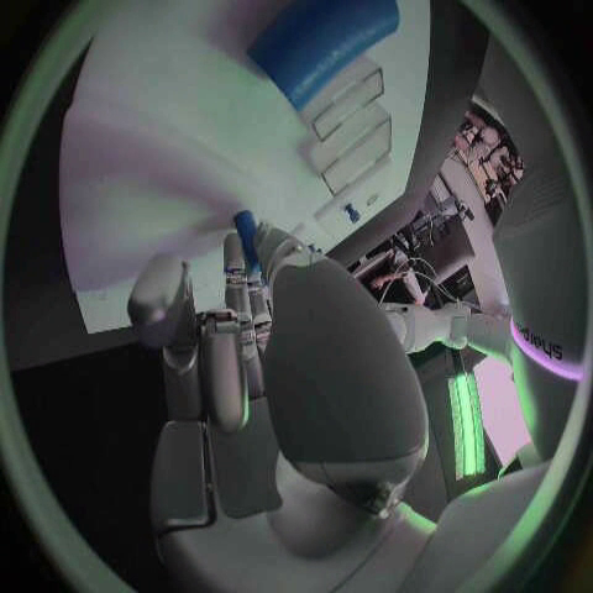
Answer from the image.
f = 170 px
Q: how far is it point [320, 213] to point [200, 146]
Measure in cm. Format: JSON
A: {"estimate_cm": 15.3}
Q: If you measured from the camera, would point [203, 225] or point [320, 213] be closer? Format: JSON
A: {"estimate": "point [203, 225]"}
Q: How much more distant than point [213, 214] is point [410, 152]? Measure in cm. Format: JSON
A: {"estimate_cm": 4.2}
